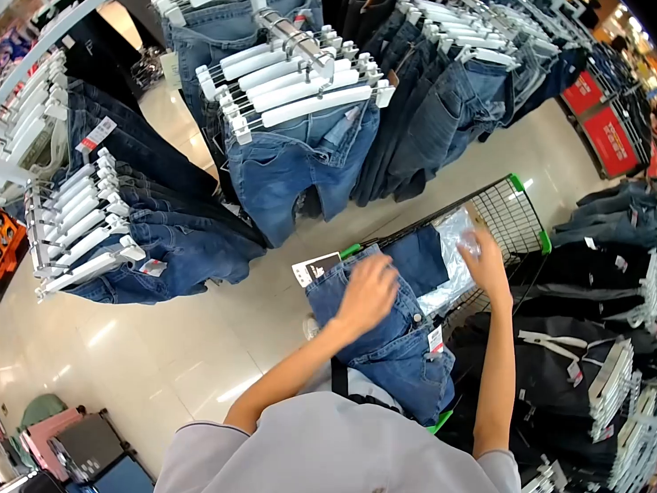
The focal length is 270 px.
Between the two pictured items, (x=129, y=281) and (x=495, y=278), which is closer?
(x=495, y=278)

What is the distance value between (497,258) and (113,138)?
2.637ft

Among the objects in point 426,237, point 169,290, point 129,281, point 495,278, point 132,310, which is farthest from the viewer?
point 132,310

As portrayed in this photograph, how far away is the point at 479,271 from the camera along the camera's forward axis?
0.44 metres

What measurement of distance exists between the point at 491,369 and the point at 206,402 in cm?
162.0

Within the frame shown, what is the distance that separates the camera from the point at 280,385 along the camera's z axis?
1.313 feet

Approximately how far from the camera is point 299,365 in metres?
0.42

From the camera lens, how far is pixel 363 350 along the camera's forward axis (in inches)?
21.68

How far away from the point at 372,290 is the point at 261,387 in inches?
9.90

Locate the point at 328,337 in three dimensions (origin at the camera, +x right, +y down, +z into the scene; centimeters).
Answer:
(0.2, 15.7, 45.3)

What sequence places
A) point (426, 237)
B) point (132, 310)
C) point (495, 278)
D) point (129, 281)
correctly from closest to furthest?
point (495, 278) < point (129, 281) < point (426, 237) < point (132, 310)

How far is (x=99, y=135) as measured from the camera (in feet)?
1.16

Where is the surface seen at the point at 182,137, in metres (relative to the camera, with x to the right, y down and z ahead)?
(-0.994, -0.791, 1.596)

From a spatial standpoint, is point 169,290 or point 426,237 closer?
point 169,290

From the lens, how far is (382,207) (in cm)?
168.1

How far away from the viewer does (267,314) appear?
1467 millimetres

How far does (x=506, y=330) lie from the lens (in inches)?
15.20

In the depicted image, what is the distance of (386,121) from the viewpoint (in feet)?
2.83

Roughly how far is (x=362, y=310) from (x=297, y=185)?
1.459ft

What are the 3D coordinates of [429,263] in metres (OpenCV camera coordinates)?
(0.418, 0.065, 1.067)

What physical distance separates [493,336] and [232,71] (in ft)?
2.22

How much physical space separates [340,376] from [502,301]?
33.6 cm

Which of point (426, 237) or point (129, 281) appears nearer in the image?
point (129, 281)
